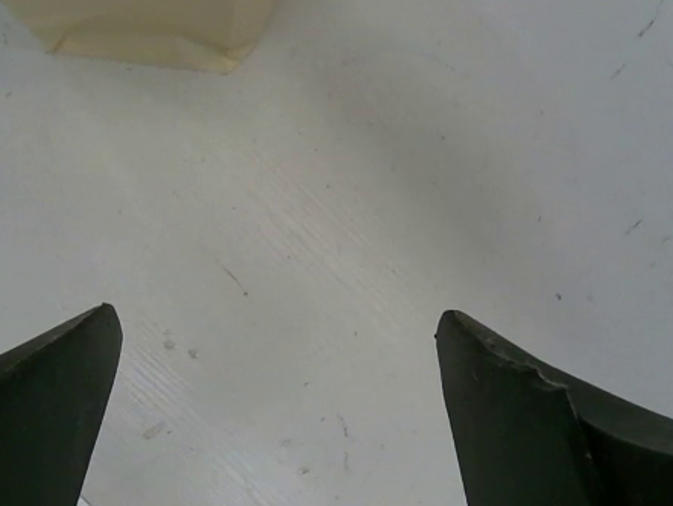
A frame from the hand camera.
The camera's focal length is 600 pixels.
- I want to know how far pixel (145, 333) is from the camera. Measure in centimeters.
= 35.4
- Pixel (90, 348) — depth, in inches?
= 5.0
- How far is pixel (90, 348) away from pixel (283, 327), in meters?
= 0.242
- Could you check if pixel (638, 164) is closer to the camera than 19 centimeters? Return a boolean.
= False
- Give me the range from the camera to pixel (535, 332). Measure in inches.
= 15.4
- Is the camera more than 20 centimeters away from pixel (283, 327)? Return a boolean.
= True
